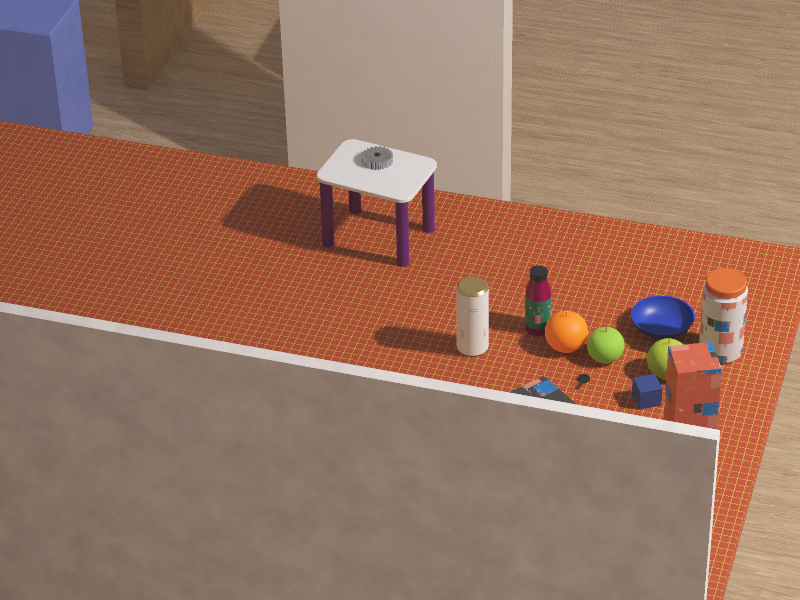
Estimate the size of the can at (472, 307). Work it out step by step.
True size ≈ 13.9 cm
Edge pixels: (472, 276), (472, 355)
Size in pixels = 355 - 276 = 79 px
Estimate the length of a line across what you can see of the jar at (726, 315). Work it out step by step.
True size ≈ 7.2 cm
Edge pixels: (701, 313), (745, 317)
Size in pixels = √((745 - 701)² + (317 - 313)²) = 44 px
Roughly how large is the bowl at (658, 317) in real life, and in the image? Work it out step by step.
True size ≈ 10.6 cm
Edge pixels: (631, 317), (694, 317)
Size in pixels = 694 - 631 = 63 px
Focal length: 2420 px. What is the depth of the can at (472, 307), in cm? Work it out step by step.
Distance from the camera = focal length · true size / size in pixels = 2420 · 13.9 / 79 = 425.8 cm
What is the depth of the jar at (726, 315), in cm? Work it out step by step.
Distance from the camera = focal length · true size / size in pixels = 2420 · 7.2 / 44 = 396.0 cm
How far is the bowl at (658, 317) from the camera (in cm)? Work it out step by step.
Distance from the camera = focal length · true size / size in pixels = 2420 · 10.6 / 63 = 407.2 cm
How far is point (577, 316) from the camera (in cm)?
403.1
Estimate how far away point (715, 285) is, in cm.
394.4
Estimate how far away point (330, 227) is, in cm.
427.4
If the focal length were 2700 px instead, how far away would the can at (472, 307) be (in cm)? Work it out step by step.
Distance from the camera = focal length · true size / size in pixels = 2700 · 13.9 / 79 = 475.1 cm
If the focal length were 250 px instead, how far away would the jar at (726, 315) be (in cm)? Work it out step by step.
Distance from the camera = focal length · true size / size in pixels = 250 · 7.2 / 44 = 40.9 cm
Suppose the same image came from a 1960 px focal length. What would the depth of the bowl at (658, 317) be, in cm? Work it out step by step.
Distance from the camera = focal length · true size / size in pixels = 1960 · 10.6 / 63 = 329.8 cm
